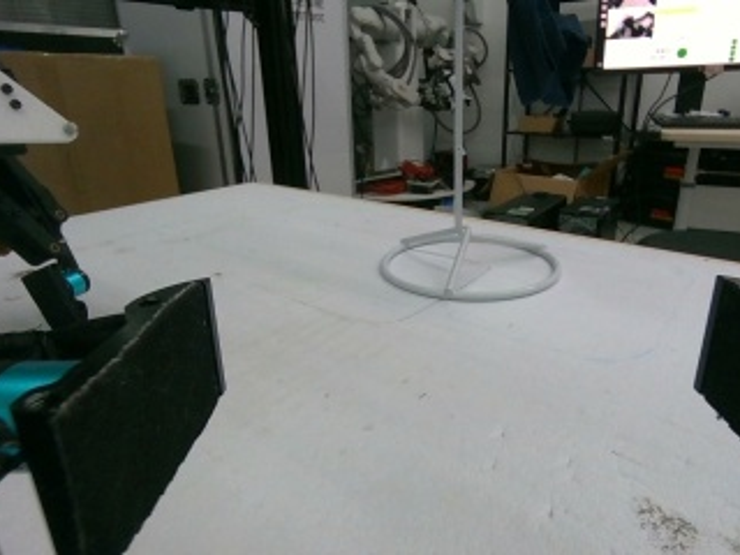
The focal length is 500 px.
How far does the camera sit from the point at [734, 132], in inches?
47.1 inches

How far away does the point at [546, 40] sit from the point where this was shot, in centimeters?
24.7 centimeters

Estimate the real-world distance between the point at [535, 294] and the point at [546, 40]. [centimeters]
15.9 centimeters

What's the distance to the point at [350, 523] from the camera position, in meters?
0.168 meters

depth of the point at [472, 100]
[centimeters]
326.5 centimeters

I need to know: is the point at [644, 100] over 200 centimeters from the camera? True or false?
true

